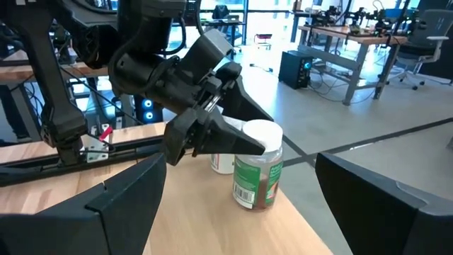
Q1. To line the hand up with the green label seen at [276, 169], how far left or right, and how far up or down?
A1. right by 2.1 inches; down by 3.8 inches

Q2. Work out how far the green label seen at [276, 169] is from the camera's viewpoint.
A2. around 11.1 inches

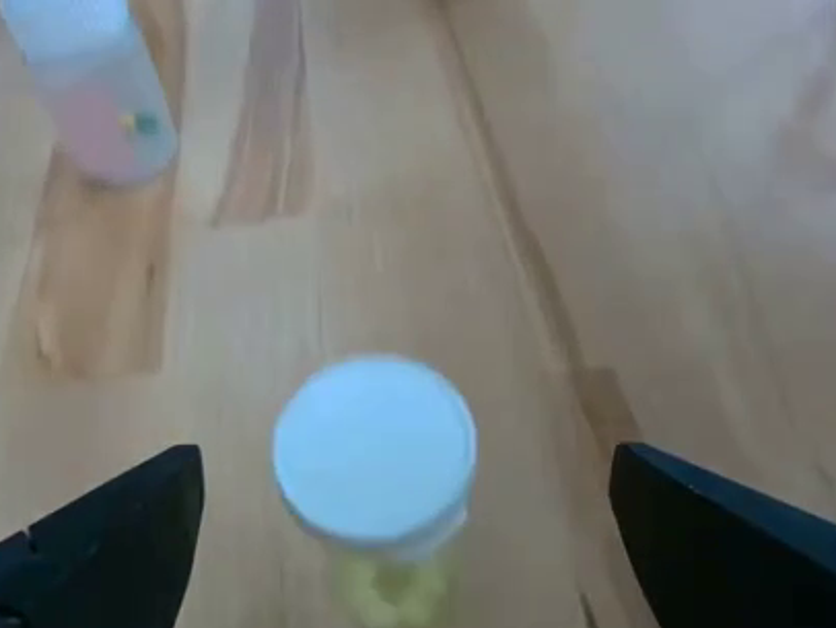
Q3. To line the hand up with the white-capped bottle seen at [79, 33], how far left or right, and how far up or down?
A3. left by 3.4 inches; up by 3.0 inches

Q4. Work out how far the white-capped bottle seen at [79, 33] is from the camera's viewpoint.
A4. around 6.9 inches

